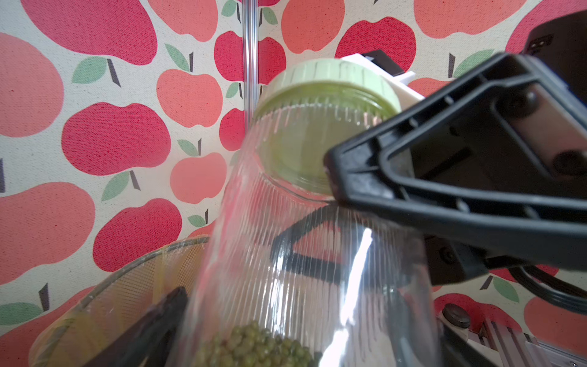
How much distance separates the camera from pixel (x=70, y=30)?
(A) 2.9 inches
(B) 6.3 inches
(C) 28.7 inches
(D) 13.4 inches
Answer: (D) 13.4 inches
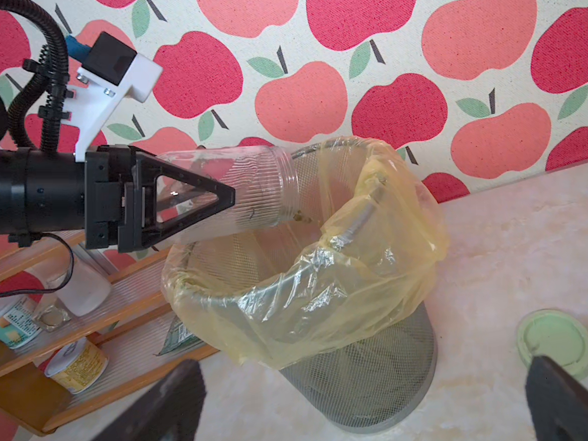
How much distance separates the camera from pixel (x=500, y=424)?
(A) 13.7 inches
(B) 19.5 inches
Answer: (A) 13.7 inches
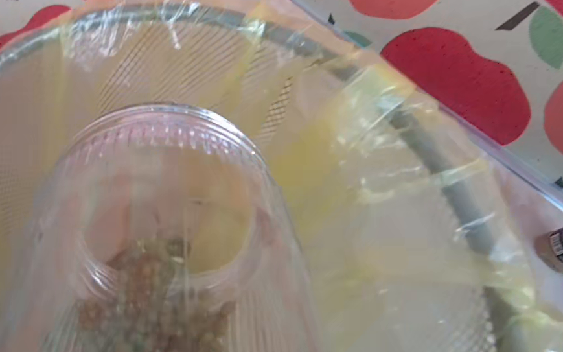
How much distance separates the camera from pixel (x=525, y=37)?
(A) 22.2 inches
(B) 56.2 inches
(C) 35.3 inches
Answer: (A) 22.2 inches
